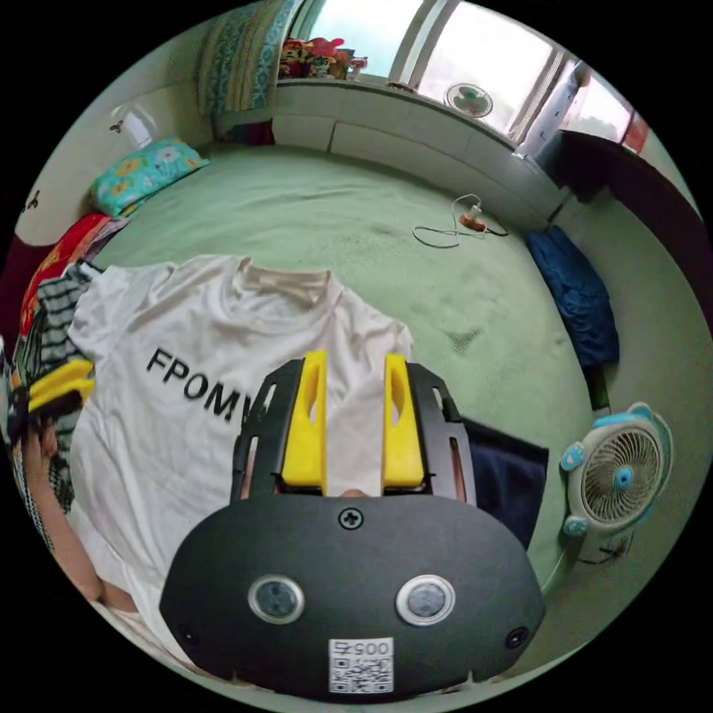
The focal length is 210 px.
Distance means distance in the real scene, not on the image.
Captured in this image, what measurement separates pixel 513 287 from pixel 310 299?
2.319ft

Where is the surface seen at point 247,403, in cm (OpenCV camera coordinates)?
(-16.6, 6.3, 28.1)

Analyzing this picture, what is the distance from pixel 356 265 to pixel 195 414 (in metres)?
0.442

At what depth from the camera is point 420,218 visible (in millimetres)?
660

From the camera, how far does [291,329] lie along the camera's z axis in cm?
34.5

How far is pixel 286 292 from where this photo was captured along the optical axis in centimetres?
37.1

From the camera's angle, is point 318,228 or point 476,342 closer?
point 476,342

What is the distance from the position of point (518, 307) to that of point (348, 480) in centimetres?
70.5

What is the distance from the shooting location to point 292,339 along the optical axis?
0.338 m

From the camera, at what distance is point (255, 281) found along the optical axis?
1.221 ft

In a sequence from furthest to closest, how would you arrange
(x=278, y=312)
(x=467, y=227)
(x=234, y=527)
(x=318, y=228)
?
(x=467, y=227)
(x=318, y=228)
(x=278, y=312)
(x=234, y=527)

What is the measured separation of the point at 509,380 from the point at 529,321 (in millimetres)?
302

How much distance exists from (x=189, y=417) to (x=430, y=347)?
1.464ft

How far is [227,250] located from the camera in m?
0.395

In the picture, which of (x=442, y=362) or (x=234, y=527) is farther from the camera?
(x=442, y=362)

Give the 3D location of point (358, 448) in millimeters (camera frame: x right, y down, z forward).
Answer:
(-1, 120, 269)

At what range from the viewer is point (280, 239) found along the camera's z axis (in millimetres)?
447

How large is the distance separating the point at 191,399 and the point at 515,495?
1.762 ft

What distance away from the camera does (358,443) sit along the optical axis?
270 millimetres

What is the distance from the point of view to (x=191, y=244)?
38.1 centimetres

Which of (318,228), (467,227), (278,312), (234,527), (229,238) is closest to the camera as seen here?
(234,527)

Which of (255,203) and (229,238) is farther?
(255,203)

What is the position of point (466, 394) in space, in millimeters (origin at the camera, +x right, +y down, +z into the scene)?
(211, 64, 370)
